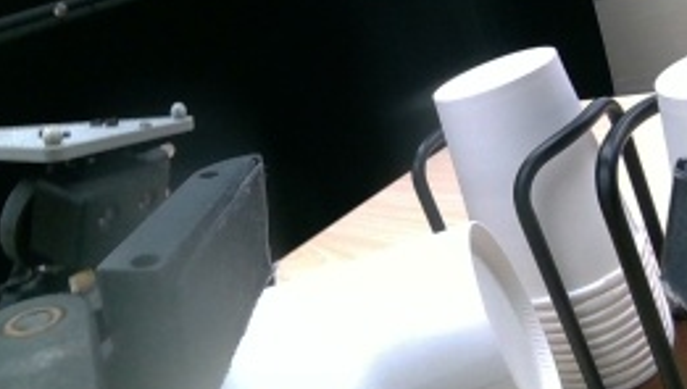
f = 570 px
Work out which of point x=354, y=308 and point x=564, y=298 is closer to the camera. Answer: point x=354, y=308
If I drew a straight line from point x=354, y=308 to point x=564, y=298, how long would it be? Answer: ~4.4 inches
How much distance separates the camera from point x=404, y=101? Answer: ~61.1 inches
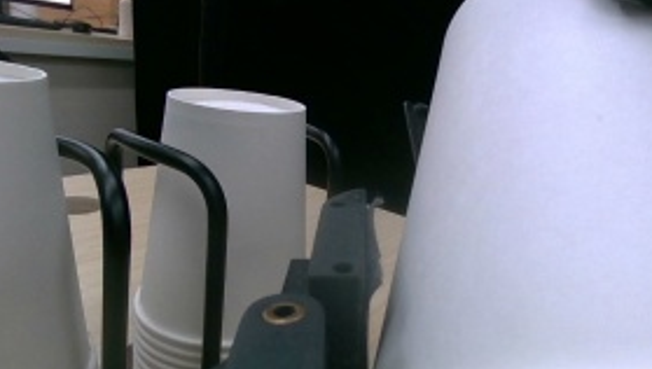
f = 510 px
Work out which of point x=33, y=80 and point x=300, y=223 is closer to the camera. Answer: point x=33, y=80
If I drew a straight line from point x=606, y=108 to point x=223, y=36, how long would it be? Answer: ~54.0 inches
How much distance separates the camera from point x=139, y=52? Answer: ~51.7 inches
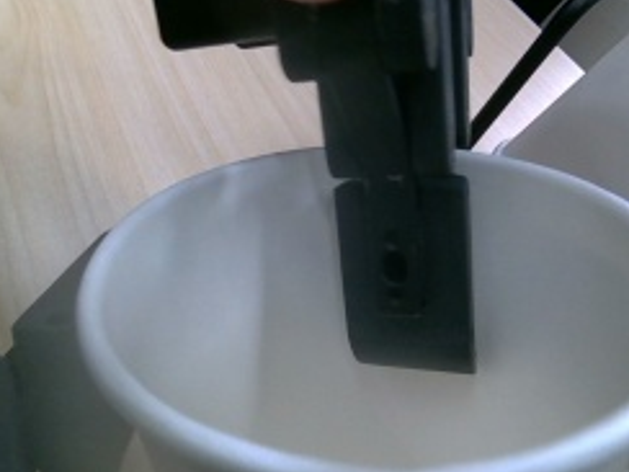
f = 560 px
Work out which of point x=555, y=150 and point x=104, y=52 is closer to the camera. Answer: point x=555, y=150
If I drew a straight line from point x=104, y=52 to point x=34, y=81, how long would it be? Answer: ~1.6 inches
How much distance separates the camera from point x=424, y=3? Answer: ~2.5 inches
